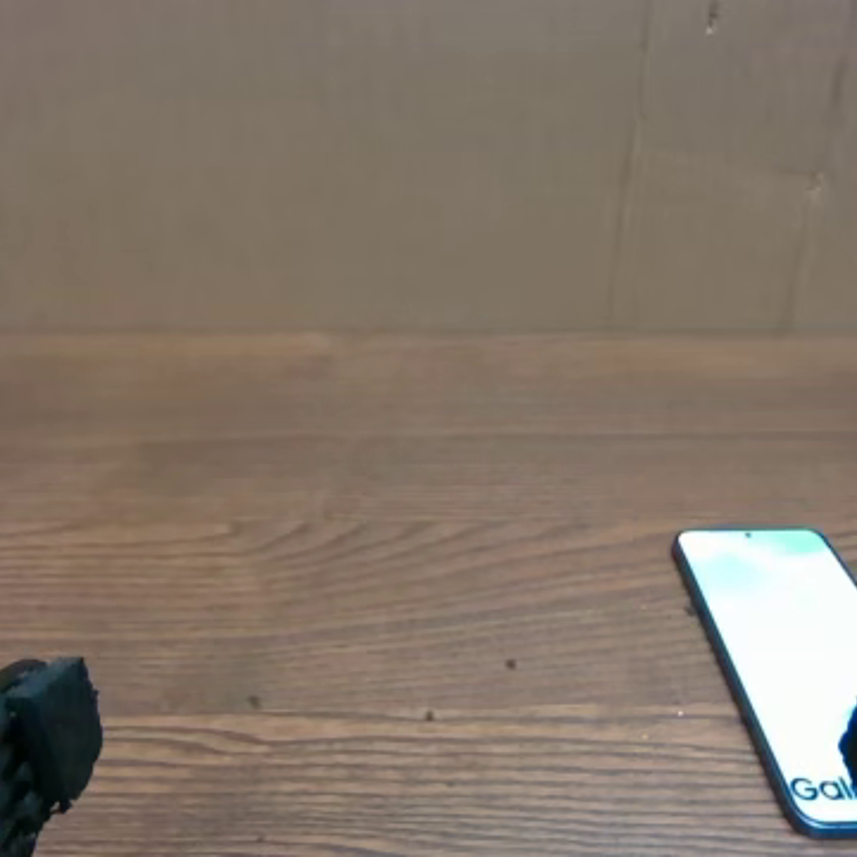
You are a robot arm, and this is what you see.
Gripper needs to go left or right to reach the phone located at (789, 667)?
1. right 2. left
1
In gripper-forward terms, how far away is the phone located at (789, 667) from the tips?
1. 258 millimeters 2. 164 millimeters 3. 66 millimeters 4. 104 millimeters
2
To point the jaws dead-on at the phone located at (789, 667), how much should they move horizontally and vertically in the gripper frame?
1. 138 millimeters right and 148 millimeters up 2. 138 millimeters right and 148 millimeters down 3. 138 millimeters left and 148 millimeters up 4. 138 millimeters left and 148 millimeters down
2
